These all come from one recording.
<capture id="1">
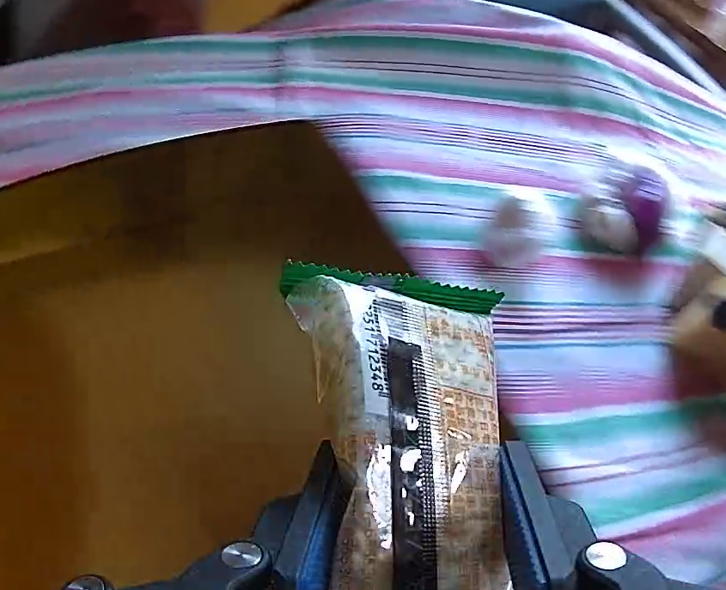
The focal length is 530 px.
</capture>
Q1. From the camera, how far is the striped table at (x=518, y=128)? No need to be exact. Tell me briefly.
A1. 17 inches.

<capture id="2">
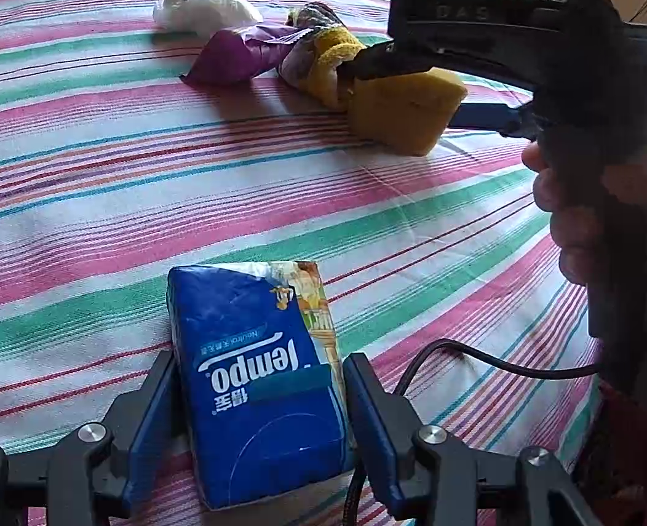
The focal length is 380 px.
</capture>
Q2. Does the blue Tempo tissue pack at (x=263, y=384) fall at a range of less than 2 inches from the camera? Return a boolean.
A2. False

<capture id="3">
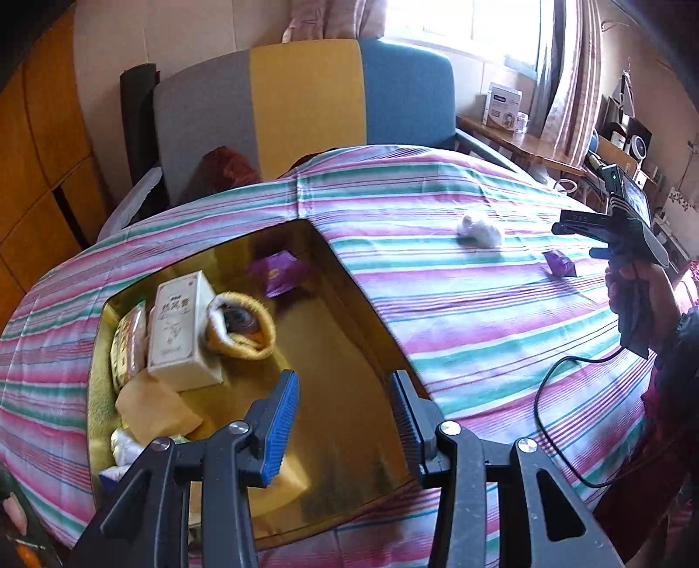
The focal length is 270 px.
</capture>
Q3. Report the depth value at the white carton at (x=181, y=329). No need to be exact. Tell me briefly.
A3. 8 inches.

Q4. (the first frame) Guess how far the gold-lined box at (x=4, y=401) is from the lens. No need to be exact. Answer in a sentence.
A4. Its depth is about 8 inches.

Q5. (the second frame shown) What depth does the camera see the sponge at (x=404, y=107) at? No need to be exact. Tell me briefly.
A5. Estimated at 8 inches.

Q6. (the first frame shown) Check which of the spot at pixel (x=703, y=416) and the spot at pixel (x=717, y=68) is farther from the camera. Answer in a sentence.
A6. The spot at pixel (x=717, y=68) is further.

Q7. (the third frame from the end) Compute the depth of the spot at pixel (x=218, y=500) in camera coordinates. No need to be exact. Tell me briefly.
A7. Around 8 inches.

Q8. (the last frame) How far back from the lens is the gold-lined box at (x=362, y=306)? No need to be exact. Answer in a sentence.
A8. It's roughly 9 inches from the lens.

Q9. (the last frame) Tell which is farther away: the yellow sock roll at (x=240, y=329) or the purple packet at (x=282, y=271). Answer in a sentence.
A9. It would be the purple packet.

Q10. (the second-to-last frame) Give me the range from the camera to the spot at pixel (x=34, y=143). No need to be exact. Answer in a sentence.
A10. That's 5 inches.

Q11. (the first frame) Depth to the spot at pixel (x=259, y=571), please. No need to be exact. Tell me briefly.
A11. 3 inches from the camera.

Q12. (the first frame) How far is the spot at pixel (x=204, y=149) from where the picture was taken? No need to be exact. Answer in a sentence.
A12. I'd say 11 inches.

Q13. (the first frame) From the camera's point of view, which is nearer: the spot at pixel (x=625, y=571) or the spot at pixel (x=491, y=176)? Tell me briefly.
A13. Closer: the spot at pixel (x=625, y=571)

